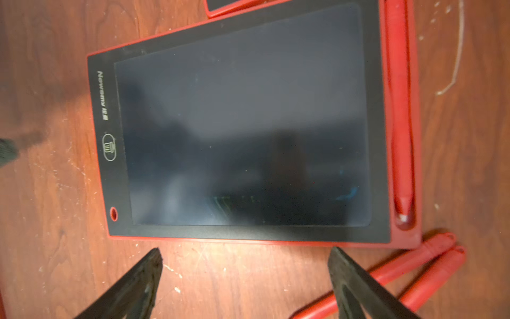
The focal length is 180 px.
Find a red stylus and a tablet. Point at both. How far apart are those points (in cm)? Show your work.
Red stylus: at (440, 243), depth ≈ 9.8 cm
Tablet: at (238, 106), depth ≈ 11.8 cm
Difference across the image ≈ 13.5 cm
Depth difference = 11.8 - 9.8 = 2.0 cm
Distance = √(difference across the image² + depth difference²) = √(13.5² + 2.0²) = 13.6 cm
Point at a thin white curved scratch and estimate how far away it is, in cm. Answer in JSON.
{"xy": [441, 92], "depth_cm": 9.4}
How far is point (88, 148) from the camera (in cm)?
14.9
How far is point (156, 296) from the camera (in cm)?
8.3
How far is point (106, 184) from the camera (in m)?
0.146
